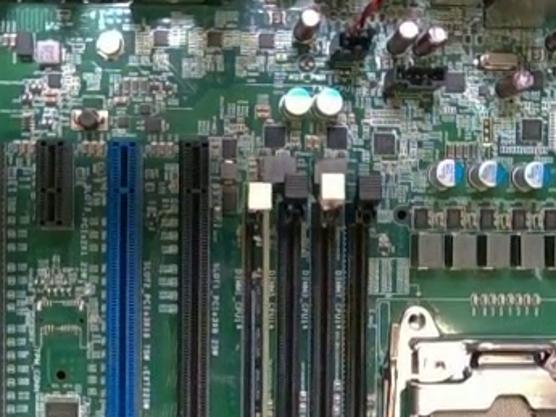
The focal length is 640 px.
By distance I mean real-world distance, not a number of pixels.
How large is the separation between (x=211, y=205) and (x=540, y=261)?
0.328 feet

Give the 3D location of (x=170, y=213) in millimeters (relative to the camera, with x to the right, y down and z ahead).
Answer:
(-33, 2, 189)

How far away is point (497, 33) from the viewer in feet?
0.664

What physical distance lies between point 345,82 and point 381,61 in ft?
0.042

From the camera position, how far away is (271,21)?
0.196 metres

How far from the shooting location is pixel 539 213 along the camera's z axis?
20.2 centimetres

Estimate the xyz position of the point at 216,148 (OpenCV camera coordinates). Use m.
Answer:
(-0.019, -0.018, 0.192)

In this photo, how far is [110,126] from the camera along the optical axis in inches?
7.44

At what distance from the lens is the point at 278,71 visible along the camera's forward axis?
0.640 feet

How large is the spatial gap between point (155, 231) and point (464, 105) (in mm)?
102

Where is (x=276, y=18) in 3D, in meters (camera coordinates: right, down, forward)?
(-0.001, -0.058, 0.196)

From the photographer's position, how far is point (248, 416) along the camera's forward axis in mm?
188

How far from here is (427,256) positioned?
0.629 ft

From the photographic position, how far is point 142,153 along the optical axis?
0.621 ft

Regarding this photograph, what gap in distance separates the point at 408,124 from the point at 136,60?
8.5cm

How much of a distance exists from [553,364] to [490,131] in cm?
7.4

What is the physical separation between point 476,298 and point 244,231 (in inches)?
2.93

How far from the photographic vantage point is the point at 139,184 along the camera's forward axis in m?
0.184
